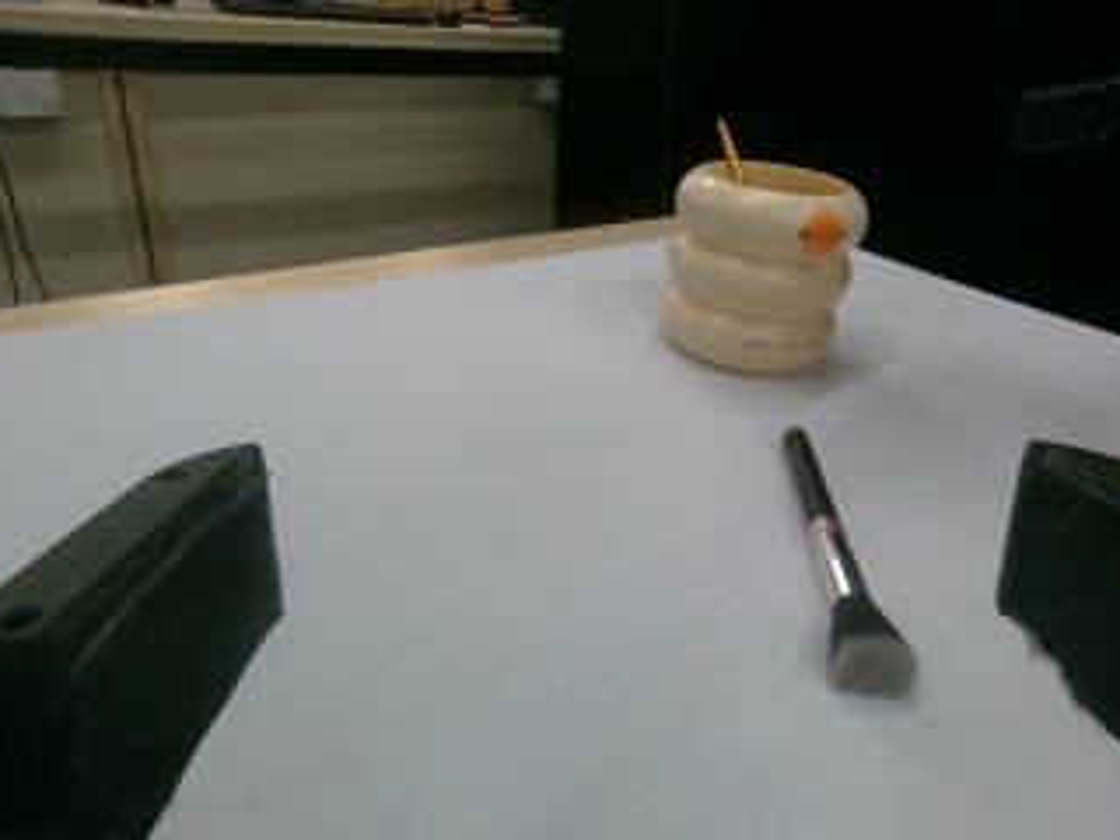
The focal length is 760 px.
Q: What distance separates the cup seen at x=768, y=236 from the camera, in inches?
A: About 14.7 inches
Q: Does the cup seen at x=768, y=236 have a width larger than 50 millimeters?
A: Yes
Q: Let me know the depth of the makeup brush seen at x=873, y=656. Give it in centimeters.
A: About 22.0 centimeters
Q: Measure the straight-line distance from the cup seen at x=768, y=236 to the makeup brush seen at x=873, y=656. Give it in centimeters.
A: About 22.2 centimeters
